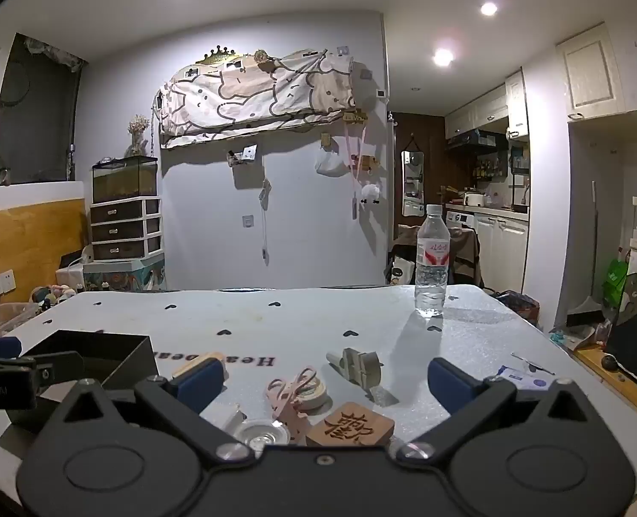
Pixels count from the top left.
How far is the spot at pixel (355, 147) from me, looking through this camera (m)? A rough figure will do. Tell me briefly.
1.4 m, roughly.
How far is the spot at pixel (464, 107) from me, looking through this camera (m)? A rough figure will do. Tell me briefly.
2.7 m, roughly.
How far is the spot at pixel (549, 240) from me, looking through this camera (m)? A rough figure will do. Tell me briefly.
1.5 m, roughly.
